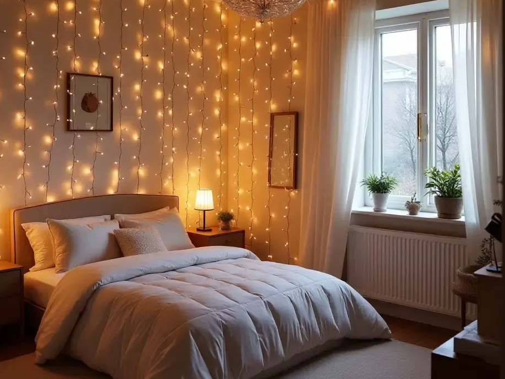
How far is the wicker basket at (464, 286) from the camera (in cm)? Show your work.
Endpoints: (473, 265), (469, 302)
True span ≈ 25.1 cm
Apparent span = √((473 − 469)² + (302 − 265)²) = 37 px
Focal length ≈ 530 px
Distance = focal length × true span ÷ apparent span = 530 × 25.1 ÷ 37 = 359.5 cm
